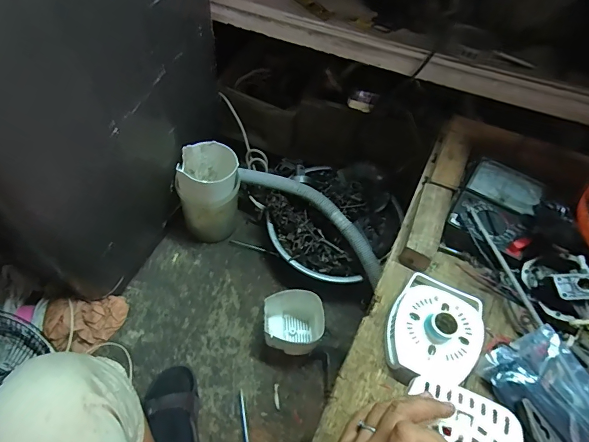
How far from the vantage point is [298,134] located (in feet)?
3.111

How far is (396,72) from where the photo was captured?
2.394ft

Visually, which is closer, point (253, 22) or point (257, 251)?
point (253, 22)

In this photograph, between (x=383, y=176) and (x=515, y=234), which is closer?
(x=515, y=234)

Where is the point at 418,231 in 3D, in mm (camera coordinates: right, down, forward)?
(167, 14, 574)

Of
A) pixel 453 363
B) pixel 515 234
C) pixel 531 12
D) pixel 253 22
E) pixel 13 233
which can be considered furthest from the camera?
pixel 13 233

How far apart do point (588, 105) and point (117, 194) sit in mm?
797

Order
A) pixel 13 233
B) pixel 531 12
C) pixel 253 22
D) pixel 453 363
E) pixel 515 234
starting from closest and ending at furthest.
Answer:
1. pixel 453 363
2. pixel 515 234
3. pixel 531 12
4. pixel 253 22
5. pixel 13 233

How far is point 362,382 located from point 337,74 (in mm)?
663

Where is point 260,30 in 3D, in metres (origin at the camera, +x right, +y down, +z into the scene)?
(-0.069, -0.372, 0.751)

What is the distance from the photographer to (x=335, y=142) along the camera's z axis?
0.922 meters

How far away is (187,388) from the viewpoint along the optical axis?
742 mm

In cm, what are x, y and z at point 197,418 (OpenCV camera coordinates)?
(-18.8, 37.8, 73.5)

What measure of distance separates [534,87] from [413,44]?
0.651 feet

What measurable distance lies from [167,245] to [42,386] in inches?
24.43

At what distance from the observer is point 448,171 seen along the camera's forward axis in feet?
2.069

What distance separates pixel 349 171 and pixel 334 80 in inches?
8.15

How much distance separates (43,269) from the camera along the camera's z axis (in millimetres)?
759

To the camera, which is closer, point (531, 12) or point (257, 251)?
point (531, 12)

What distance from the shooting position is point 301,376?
2.678ft

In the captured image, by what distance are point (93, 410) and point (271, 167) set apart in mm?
755

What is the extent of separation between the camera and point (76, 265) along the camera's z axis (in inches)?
29.72

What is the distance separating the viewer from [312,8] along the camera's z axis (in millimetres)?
724
